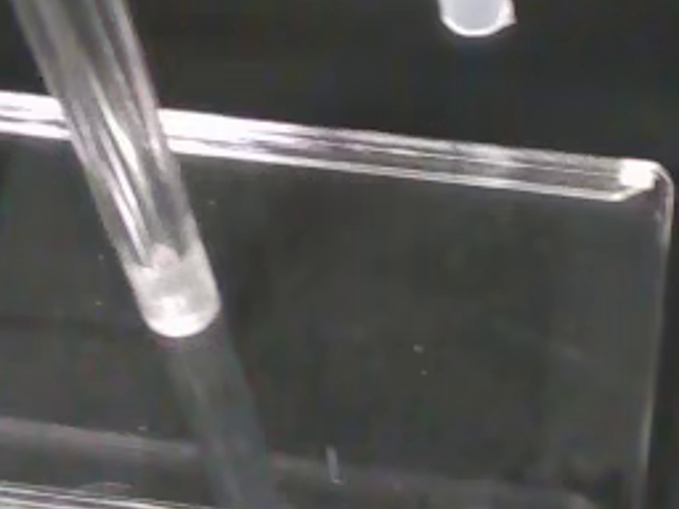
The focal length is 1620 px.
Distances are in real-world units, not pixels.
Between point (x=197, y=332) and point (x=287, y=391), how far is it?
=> About 0.024 m.
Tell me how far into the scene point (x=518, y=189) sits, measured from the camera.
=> About 0.353 m.
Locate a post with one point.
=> (x=104, y=133)
